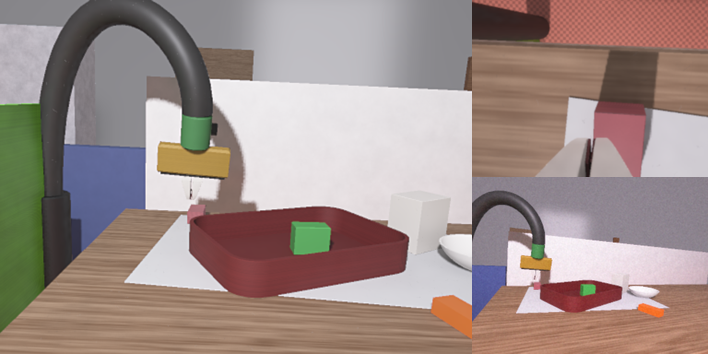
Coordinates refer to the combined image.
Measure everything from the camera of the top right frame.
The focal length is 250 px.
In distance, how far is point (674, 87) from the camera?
0.540ft

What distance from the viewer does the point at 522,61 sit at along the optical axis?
17.5cm

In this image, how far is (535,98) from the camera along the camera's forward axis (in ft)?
0.590

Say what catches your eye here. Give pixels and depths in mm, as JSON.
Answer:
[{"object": "block", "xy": [623, 132], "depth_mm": 149}]

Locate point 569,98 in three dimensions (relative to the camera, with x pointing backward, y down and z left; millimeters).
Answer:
(-175, 7, 14)

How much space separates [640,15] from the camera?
0.934 m

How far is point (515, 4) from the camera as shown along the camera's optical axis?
99.1 cm

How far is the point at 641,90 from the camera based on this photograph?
0.168 metres

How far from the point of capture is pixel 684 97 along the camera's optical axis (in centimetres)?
16.5

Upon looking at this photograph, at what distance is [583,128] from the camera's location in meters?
0.179

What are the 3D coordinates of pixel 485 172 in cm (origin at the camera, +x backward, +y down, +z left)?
(-19.8, 6.6, 8.0)
